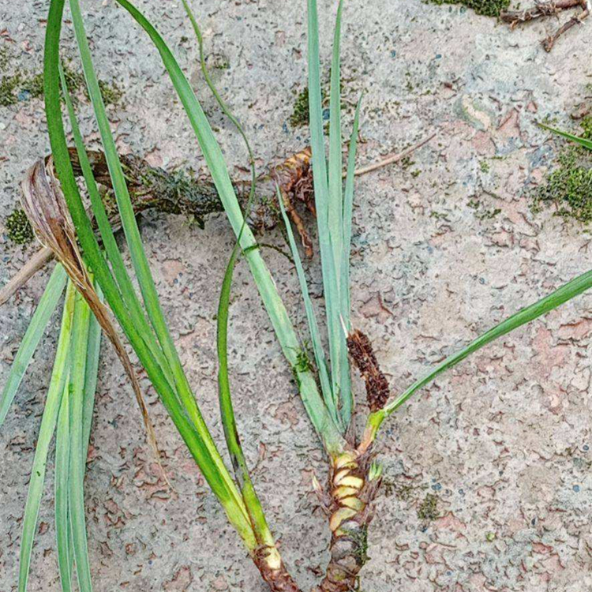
(1) camera to the moss clump at pixel x=301, y=110 distance pls
(Unit: inches)
Solution: 15.5
(2) what is distance of the long narrow leaf blade at pixel x=231, y=418 to the camera
(Unit: inches)
Solution: 13.6
(3) The green moss patch at pixel x=19, y=228 or the withered leaf sheath at pixel x=71, y=258: which one is nearer the camera?
Solution: withered leaf sheath
(4) Please tell me the depth of the surface at x=399, y=451 as seen from the camera. (Unit: inches)
Solution: 14.9
(5) Checking: how far is the surface at x=402, y=239 from my camera right now, in inches?
Solution: 15.2
(6) Along the viewing direction, how far away is the surface at x=575, y=492, in inches?
Solution: 14.7
